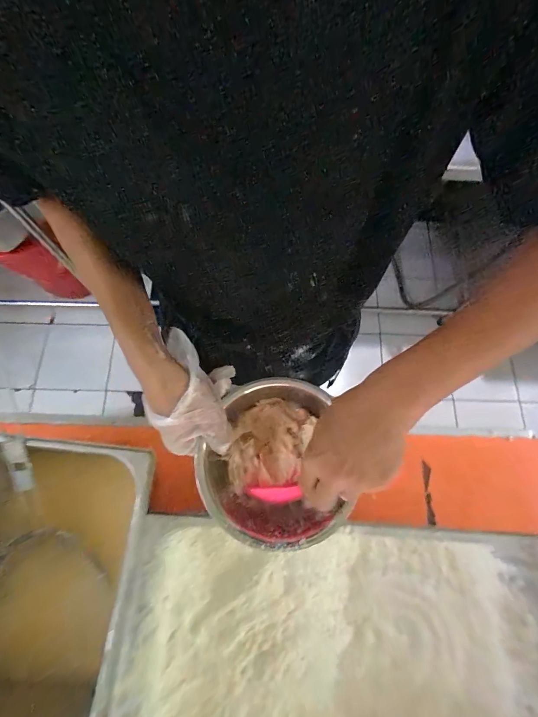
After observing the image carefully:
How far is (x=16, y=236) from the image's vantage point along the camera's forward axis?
1.163 meters

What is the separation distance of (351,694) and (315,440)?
0.448m

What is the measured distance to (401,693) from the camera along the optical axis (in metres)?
0.467

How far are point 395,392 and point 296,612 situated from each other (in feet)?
1.364

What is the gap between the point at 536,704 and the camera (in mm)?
408

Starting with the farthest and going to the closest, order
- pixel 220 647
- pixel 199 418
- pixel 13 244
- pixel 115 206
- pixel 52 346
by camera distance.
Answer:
pixel 52 346 > pixel 13 244 > pixel 220 647 > pixel 115 206 > pixel 199 418

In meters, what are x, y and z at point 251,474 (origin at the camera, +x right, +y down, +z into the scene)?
(-0.020, 0.135, 0.378)

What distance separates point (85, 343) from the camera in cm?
153.7

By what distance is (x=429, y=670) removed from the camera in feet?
1.567

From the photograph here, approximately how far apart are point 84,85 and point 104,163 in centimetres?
6.7

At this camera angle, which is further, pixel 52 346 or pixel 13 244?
pixel 52 346

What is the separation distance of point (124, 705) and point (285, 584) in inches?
9.37

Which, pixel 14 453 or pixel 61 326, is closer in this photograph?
pixel 14 453

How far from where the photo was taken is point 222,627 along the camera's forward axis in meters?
0.476

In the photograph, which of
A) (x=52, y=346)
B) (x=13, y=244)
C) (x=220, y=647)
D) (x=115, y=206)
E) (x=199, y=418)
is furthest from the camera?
(x=52, y=346)

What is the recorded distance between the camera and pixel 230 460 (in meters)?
0.385

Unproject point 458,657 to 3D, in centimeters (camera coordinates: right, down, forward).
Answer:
(27.8, 44.0, 47.5)

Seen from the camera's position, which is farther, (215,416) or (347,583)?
(347,583)

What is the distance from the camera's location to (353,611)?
0.504 m

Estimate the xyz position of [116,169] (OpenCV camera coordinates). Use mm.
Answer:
(-172, -213, 363)

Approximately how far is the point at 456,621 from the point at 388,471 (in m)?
0.421

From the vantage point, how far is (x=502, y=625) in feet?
1.528

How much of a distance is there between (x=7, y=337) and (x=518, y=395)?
2.378 metres
